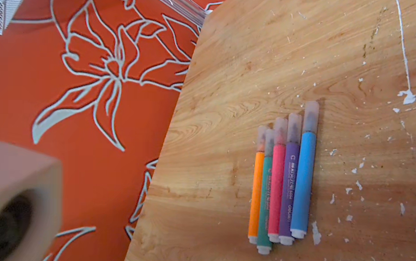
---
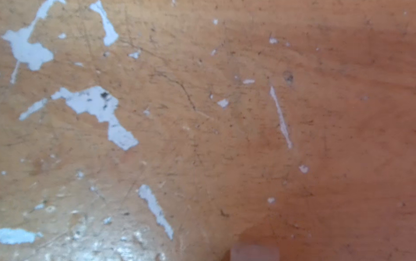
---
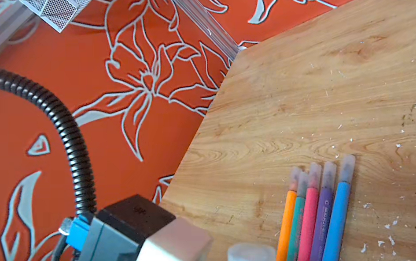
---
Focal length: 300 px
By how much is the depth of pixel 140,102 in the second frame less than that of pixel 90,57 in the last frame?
593 mm.
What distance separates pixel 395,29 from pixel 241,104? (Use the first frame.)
253 mm.
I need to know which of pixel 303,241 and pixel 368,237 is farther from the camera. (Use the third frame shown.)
Pixel 303,241.
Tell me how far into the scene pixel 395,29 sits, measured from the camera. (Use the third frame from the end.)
266 mm.
